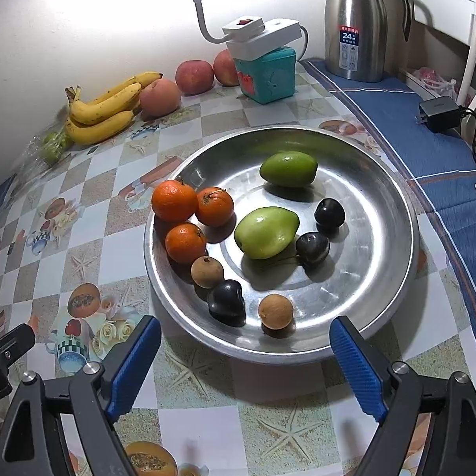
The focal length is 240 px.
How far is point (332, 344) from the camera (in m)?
0.105
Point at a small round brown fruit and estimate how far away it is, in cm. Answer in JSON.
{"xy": [274, 309], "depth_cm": 16.3}
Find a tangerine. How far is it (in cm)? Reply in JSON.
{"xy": [173, 200], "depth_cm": 18.7}
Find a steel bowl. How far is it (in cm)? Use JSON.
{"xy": [366, 275], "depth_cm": 18.1}
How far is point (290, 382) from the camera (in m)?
0.157
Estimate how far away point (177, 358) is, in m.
0.177
